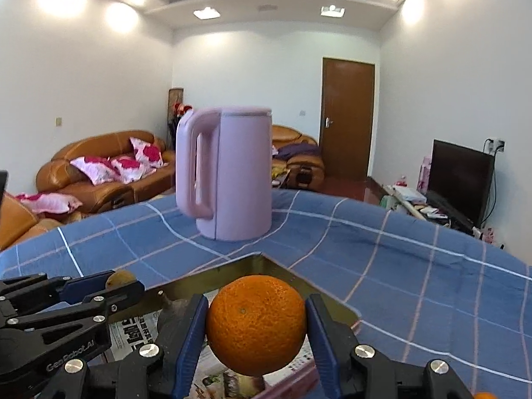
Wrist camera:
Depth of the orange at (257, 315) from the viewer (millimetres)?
Roughly 100 mm.
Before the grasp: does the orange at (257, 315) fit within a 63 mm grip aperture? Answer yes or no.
Yes.
